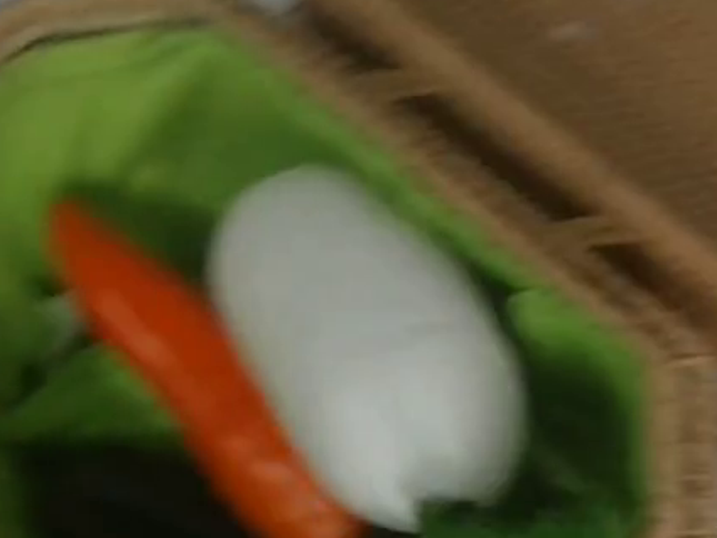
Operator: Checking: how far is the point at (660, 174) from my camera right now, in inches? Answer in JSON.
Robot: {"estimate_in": 18.7}
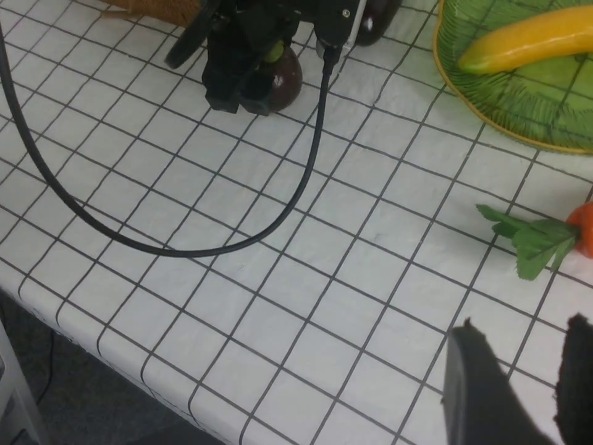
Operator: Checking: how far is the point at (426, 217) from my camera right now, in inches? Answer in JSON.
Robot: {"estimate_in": 17.6}
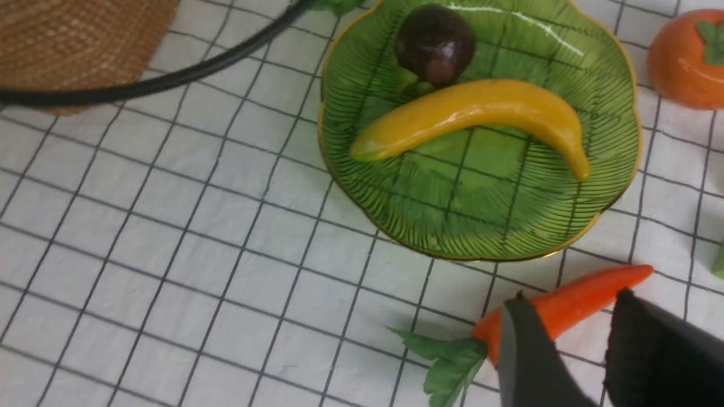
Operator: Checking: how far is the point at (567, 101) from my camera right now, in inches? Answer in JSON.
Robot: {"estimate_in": 17.3}
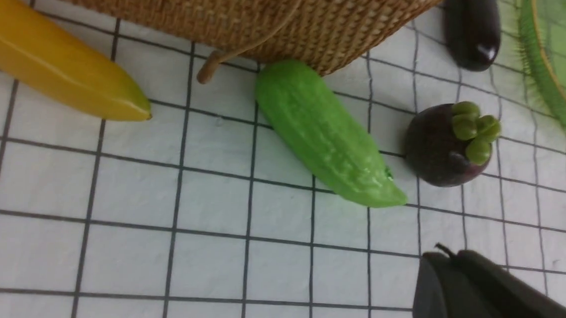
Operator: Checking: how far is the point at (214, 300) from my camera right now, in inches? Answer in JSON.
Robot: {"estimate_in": 11.0}
